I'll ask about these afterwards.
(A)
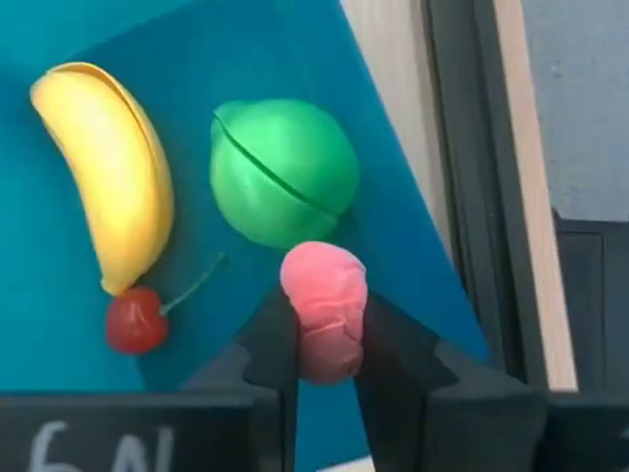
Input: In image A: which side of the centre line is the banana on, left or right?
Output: left
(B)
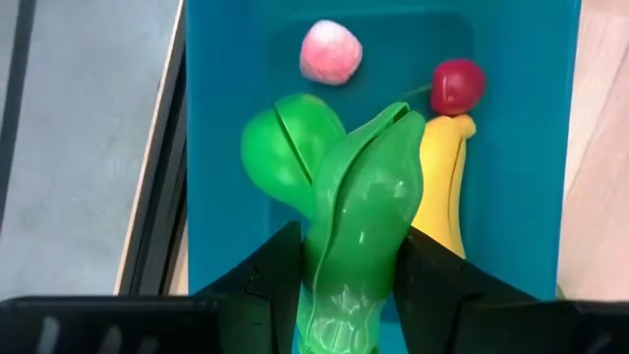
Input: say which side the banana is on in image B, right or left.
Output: right
